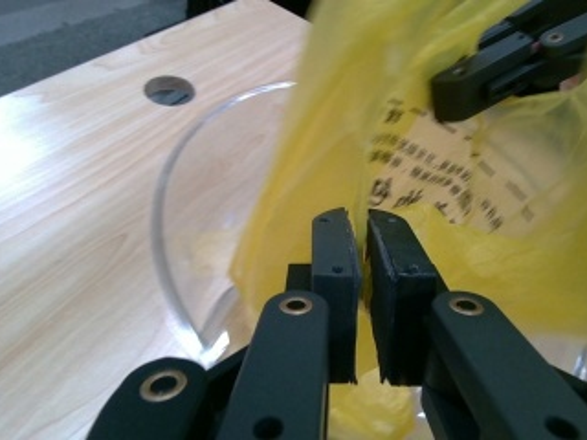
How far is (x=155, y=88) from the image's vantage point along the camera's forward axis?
0.412 metres

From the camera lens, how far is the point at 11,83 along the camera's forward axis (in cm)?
131.8

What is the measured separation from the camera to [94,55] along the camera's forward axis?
1.474 metres

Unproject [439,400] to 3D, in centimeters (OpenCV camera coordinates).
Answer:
(2.7, 3.3, 7.1)

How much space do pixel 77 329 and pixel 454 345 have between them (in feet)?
0.849

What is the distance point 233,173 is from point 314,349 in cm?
31.0

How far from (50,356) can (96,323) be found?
2.9cm

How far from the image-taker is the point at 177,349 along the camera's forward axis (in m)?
0.261

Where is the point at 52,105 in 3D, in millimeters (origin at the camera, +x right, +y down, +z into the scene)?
(-217, -104, 373)

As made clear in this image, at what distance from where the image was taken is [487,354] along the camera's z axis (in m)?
0.058

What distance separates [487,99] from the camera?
15.0cm

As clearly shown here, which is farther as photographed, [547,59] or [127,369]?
[127,369]

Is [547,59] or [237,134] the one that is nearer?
[547,59]

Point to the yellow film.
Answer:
(483, 228)

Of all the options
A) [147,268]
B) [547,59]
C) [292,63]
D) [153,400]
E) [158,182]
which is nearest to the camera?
[153,400]

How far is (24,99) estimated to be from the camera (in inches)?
14.63

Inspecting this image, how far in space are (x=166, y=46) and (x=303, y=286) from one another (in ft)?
1.484

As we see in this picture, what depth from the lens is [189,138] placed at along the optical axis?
1.238 feet
